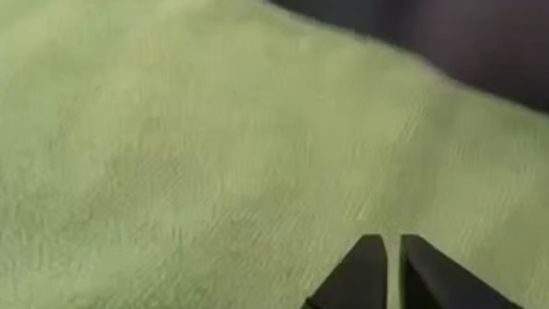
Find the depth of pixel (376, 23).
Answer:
0.202 m
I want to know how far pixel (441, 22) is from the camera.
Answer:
0.205 m
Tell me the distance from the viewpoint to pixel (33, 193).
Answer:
0.147 m
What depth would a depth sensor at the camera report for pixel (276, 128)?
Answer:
0.164 m
